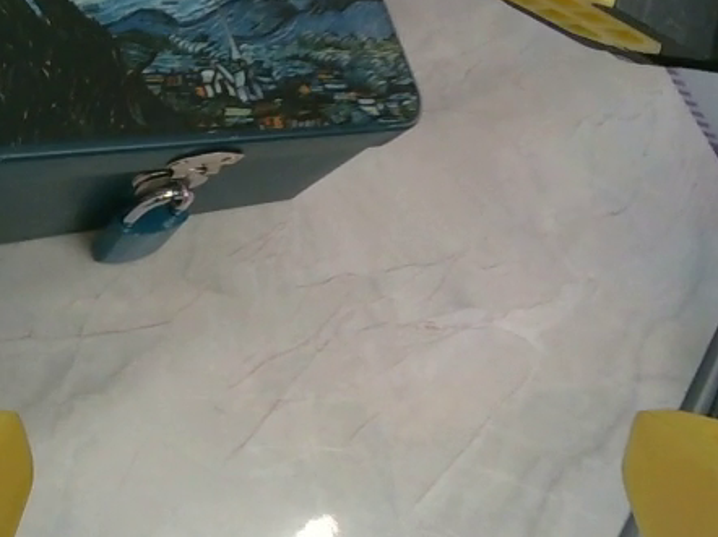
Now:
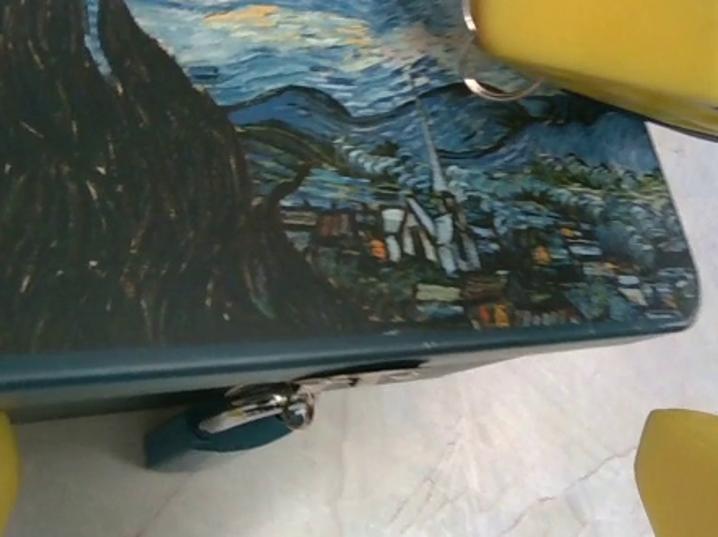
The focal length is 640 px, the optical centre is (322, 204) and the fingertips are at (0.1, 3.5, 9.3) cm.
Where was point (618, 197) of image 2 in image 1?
[361, 53]
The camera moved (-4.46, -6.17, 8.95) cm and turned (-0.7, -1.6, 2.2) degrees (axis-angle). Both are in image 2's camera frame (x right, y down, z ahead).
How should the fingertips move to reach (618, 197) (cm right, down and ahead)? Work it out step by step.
Same point in image 1: (361, 53)
Lens distortion: small
Corrected for the turn = (361, 53) rotated by (0.7, 1.6, -2.2) degrees = (373, 43)
Shift in x = 373 - 618 = -245 px
Pixels from centre = 373 - 322 = 51 px
Depth = (focal length * move right - pixels from centre * move ahead) / shift = (640 * (-4.46) - 51 * 8.95) / (-245) = (-2854.4 - 456.45) / (-245) = -3310.85 / (-245) = 13.5 cm
Right of the camera = (x - centre x) * depth / focal length = (618 - 322) * 13.5 / 640 = 6.2 cm
Down from the camera = (y - centre y) * depth / focal length = (197 - 204) * 13.5 / 640 = -0.1 cm
Offset = (right, down, depth) - fingertips = (6.2, -0.1, 13.5) - (0.1, 3.5, 9.3) = (6.1, -3.6, 4.2) cm
Between the fingers? no
